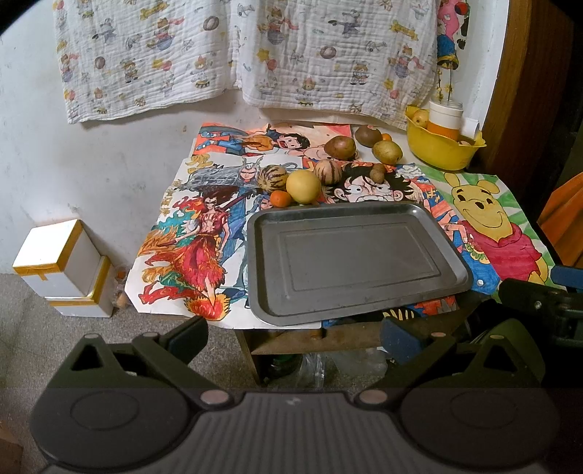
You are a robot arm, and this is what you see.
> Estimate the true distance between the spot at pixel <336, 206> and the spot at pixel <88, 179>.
31.5 inches.
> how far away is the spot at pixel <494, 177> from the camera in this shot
21.3 inches.
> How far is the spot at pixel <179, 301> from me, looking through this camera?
11.8 inches.
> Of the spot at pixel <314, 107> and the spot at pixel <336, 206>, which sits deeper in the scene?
The spot at pixel <314, 107>.
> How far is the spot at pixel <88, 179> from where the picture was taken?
26.4 inches.
